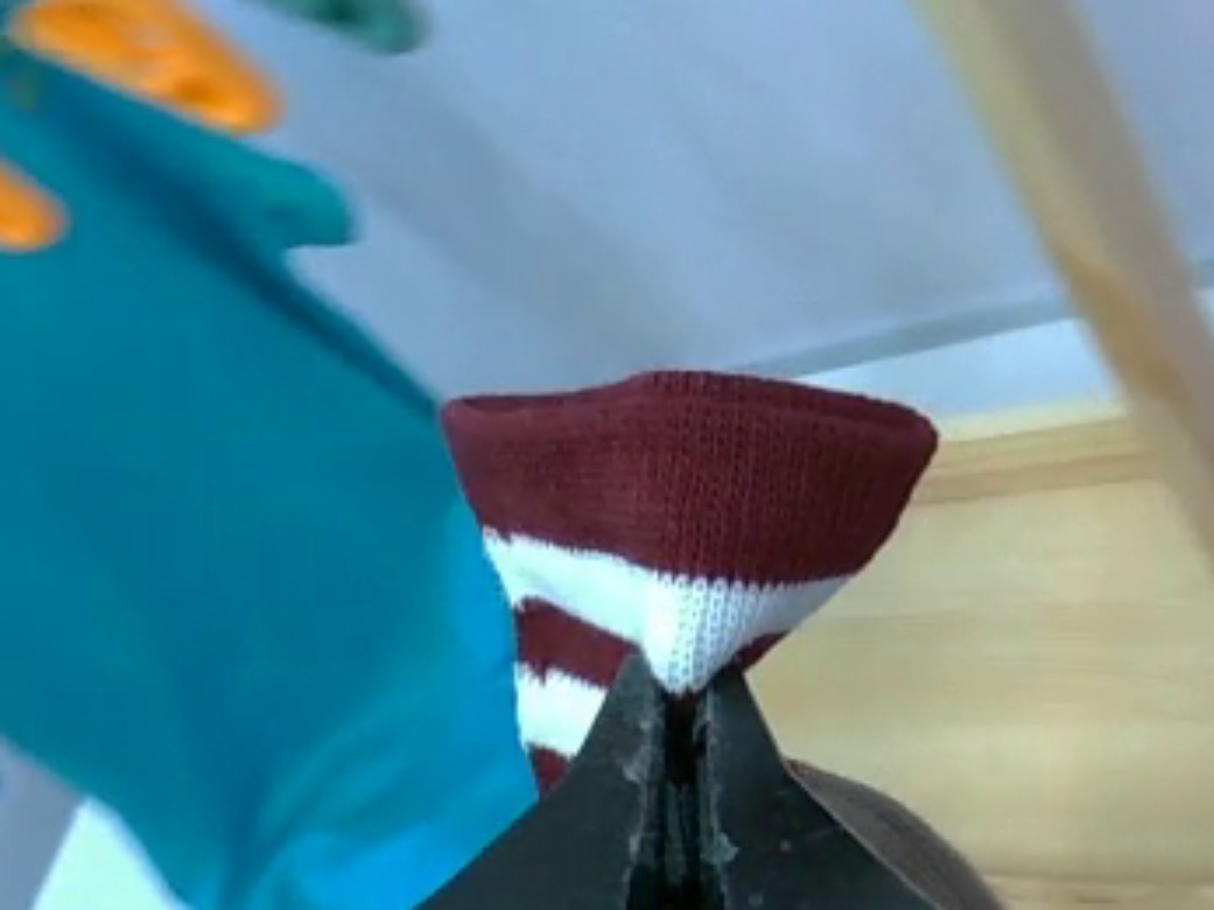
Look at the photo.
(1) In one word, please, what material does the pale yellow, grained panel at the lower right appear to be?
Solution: Wood
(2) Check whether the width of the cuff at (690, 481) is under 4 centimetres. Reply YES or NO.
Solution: YES
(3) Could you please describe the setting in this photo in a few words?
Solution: Pale grey surface with light wooden parts
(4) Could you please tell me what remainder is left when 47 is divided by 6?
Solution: A remainder of 5
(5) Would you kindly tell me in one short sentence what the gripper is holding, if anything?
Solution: The gripper is holding a knitted fabric item with maroon and white stripes.
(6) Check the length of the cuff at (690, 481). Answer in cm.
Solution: 5.1 centimetres or so.
